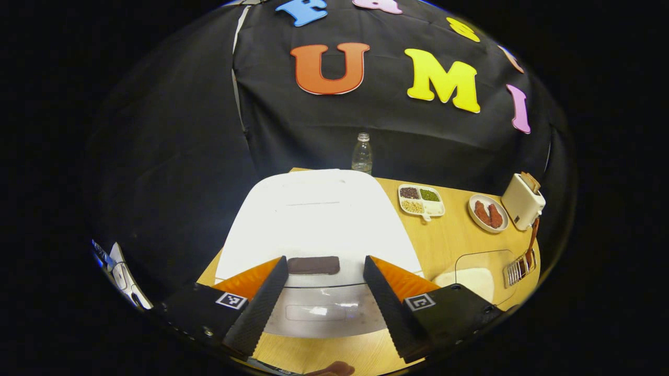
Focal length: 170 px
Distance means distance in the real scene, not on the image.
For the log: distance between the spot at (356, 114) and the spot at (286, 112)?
About 27.8 cm, straight-line.

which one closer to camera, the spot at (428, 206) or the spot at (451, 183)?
The spot at (428, 206) is nearer the lens.

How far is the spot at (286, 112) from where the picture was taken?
About 58.6 cm.

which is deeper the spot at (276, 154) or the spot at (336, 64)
That would be the spot at (276, 154).

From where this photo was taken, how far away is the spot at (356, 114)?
Its depth is about 56.8 cm.

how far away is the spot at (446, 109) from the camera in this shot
46.5 cm or so.

